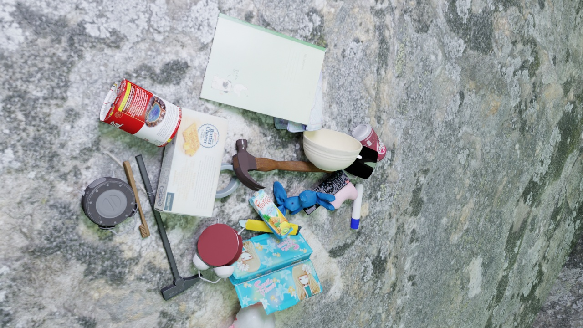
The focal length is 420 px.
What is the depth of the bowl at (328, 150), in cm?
104.7
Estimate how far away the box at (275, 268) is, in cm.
99.5
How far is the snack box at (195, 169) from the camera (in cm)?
84.6
